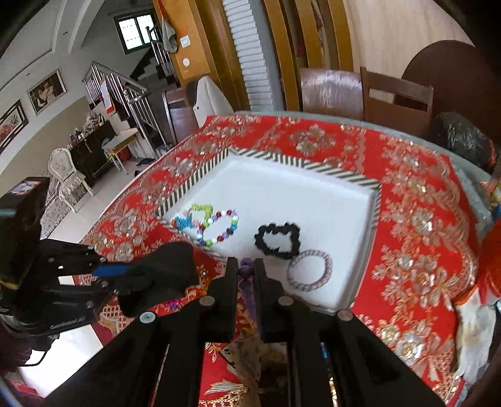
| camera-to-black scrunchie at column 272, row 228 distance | 28cm. |
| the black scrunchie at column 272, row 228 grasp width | 6cm. |
